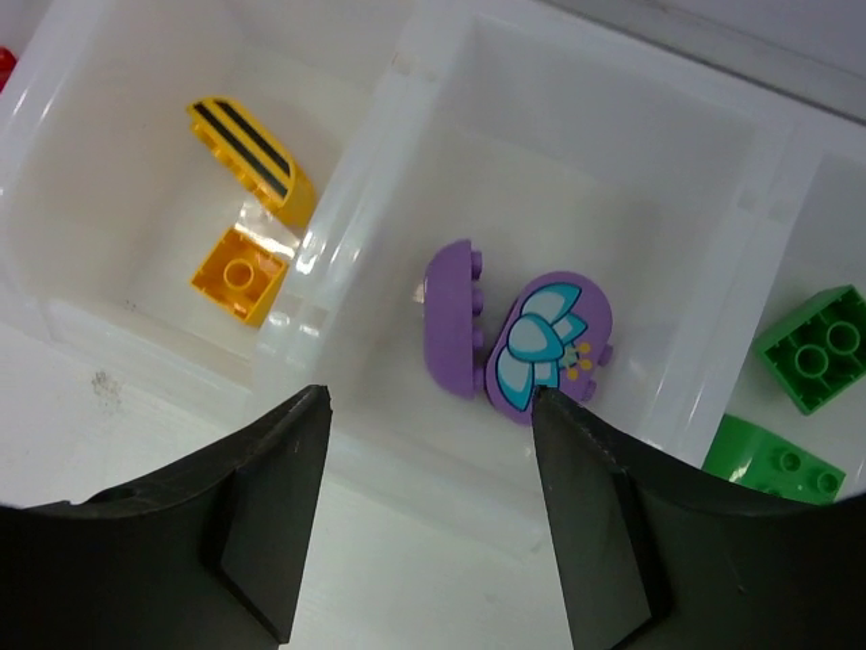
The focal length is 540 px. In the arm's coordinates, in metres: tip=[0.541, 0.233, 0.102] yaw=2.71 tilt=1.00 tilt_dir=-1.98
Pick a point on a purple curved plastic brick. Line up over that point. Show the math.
Purple curved plastic brick: at (452, 298)
Going straight down, the gripper lands at: (437, 399)
Offset right in the image ≈ 0.007 m
Offset up in the image ≈ 0.038 m
Image right, in the arm's axes = (cos(yaw), sin(yaw)) = (cos(2.71), sin(2.71)) = (-0.908, 0.418)
Image up, in the arm's axes = (-sin(yaw), cos(yaw)) = (-0.418, -0.908)
Move = offset right × image right + offset up × image up = 0.007 × (-0.908, 0.418) + 0.038 × (-0.418, -0.908) = (-0.022, -0.032) m
New position = tip + move = (0.541, 0.233) + (-0.022, -0.032) = (0.519, 0.201) m
Length of the move = √((-0.022)² + (-0.032)²) = 0.039 m
Already lined up (within 0.02 m)? 0.039 ≥ 0.02, so no
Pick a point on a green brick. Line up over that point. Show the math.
Green brick: at (813, 351)
Going straight down, the gripper lands at: (437, 399)
Offset right in the image ≈ 0.152 m
Offset up in the image ≈ 0.018 m
Image right, in the arm's axes = (cos(yaw), sin(yaw)) = (cos(2.71), sin(2.71)) = (-0.908, 0.418)
Image up, in the arm's axes = (-sin(yaw), cos(yaw)) = (-0.418, -0.908)
Move = offset right × image right + offset up × image up = 0.152 × (-0.908, 0.418) + 0.018 × (-0.418, -0.908) = (-0.146, 0.047) m
New position = tip + move = (0.541, 0.233) + (-0.146, 0.047) = (0.395, 0.280) m
Length of the move = √((-0.146)² + 0.047²) = 0.153 m
Already lined up (within 0.02 m)? 0.153 ≥ 0.02, so no
